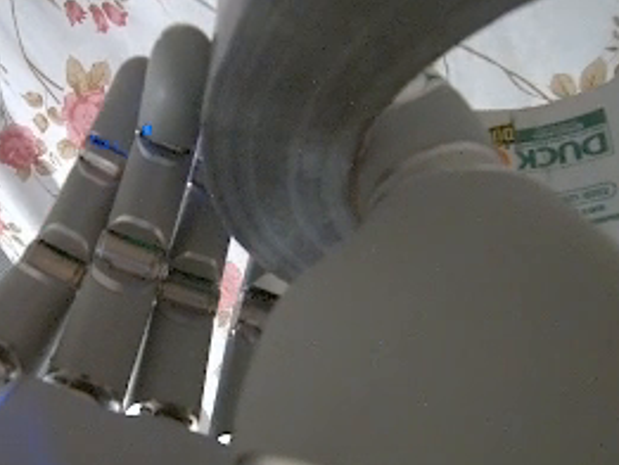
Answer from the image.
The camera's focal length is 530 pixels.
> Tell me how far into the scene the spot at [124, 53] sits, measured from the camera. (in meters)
It's 0.47m away.
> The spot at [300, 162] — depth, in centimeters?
Around 9cm.
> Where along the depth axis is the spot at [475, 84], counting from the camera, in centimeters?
The spot at [475, 84] sits about 47cm away.
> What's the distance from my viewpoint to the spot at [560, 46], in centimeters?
Estimated at 45cm.
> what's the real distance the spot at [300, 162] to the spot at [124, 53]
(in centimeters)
43cm or so.
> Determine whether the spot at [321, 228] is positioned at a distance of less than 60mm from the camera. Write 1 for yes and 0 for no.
0
